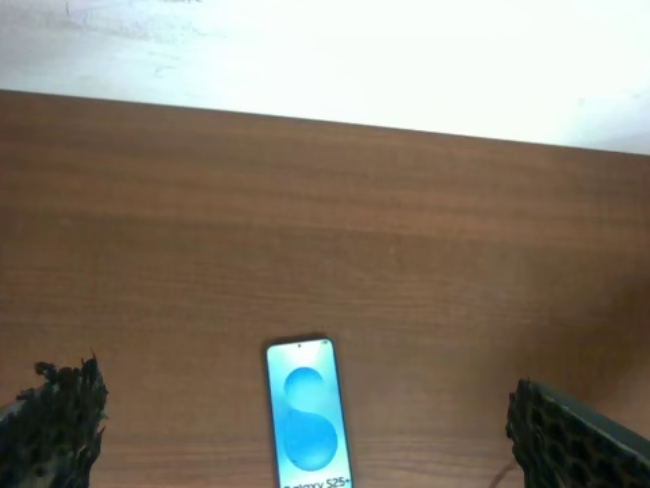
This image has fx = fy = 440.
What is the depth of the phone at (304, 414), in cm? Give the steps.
Actual size ≈ 7.2 cm
Opposite edges: (273, 418), (342, 411)
Size in pixels = √((342 - 273)² + (418 - 411)²) = 69 px
Distance from the camera = focal length · actual size / size in pixels = 440 · 7.2 / 69 = 45.9 cm
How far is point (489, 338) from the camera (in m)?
0.52
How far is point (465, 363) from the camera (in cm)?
50.4
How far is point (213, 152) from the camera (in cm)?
53.7
